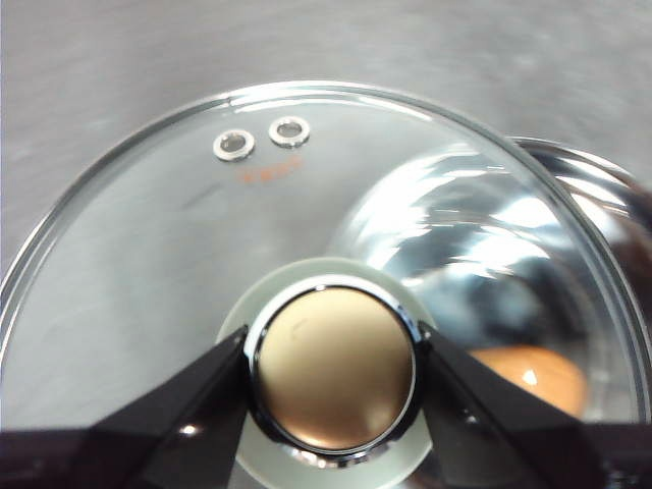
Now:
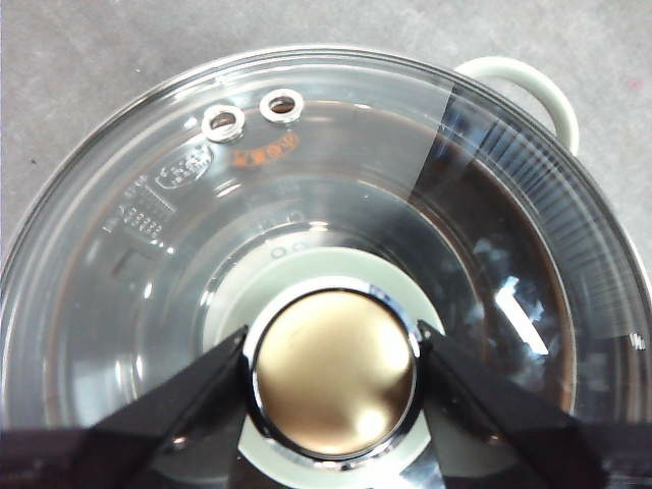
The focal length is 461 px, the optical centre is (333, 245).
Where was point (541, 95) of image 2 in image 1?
out of view
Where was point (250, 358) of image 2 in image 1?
moved
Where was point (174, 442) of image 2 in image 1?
on the gripper
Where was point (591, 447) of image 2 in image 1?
on the gripper
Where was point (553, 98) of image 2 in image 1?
out of view
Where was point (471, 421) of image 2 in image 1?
on the gripper
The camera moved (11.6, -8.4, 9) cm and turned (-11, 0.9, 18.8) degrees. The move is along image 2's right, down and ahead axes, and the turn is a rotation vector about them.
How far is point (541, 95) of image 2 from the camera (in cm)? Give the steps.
Same point in image 1: out of view, so can't triangulate
Estimated depth: about 20.8 cm
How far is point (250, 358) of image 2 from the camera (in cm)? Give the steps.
Same point in image 1: it moved, so can't triangulate
Estimated depth: about 10.8 cm
